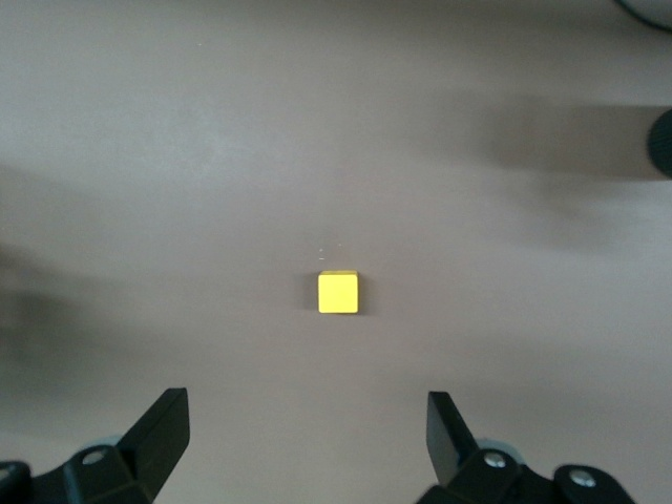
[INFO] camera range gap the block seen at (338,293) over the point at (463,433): 40.6cm.
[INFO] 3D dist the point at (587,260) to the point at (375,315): 29.7cm.
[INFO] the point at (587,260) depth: 54.6cm.
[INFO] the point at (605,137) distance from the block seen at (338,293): 40.9cm.
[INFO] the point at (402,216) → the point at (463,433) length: 45.6cm.
